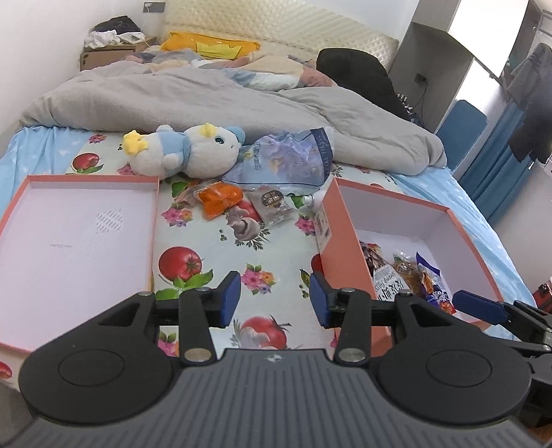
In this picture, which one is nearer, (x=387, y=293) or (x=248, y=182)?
(x=387, y=293)

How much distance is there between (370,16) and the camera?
1462 mm

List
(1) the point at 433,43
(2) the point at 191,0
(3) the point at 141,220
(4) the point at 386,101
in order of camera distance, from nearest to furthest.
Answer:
(3) the point at 141,220 → (4) the point at 386,101 → (2) the point at 191,0 → (1) the point at 433,43

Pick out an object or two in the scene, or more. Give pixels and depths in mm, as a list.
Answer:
- orange packet (220, 198): 464 mm
- brown packet (274, 205): 499 mm
- orange box (341, 228): 405 mm
- grey duvet (206, 102): 645 mm
- plush toy (185, 153): 464 mm
- bluish bag (287, 162): 559 mm

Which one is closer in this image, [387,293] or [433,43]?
[387,293]

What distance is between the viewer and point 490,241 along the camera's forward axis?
734 mm

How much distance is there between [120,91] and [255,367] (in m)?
0.744

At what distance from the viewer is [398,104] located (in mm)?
1130

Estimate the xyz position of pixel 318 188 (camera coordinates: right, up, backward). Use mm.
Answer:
(94, 80, -577)

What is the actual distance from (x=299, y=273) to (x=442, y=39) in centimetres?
215.6

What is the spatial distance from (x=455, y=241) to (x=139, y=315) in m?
0.627

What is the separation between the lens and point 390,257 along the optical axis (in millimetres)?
525

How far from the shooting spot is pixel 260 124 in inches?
24.37

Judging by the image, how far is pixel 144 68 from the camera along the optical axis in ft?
2.490

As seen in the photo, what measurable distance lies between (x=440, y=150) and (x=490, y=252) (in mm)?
489

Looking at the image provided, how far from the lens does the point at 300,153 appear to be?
0.545 m

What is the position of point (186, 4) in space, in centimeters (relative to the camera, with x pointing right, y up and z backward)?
(-62.8, 151.9, -124.8)

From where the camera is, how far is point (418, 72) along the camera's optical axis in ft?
5.731
